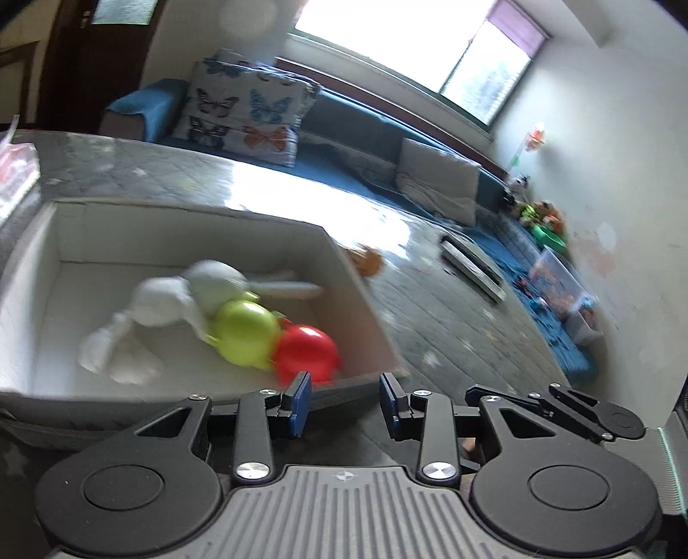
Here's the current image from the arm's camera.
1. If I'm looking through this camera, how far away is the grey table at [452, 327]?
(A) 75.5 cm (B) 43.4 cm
B
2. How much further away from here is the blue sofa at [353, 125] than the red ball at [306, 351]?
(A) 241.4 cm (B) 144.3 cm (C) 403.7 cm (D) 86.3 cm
B
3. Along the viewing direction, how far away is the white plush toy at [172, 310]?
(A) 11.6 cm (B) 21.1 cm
B
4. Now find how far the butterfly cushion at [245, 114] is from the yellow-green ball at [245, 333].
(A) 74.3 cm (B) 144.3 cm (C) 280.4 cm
B
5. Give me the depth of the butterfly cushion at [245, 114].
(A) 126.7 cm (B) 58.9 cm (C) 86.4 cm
A
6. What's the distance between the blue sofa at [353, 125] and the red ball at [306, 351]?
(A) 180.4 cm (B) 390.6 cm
A
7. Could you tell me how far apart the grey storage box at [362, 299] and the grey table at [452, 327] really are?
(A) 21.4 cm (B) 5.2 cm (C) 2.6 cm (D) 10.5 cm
A
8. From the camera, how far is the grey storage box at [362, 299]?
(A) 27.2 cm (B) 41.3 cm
A
